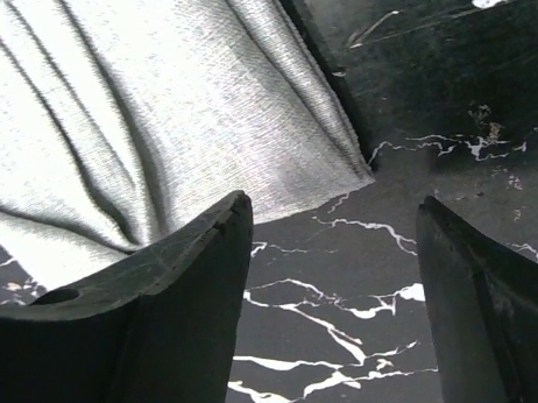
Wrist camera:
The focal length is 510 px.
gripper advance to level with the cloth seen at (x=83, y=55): 46 mm
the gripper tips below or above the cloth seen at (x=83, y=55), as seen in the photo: Below
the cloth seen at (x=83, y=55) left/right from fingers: Left by 82 mm
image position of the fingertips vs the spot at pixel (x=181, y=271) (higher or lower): Higher
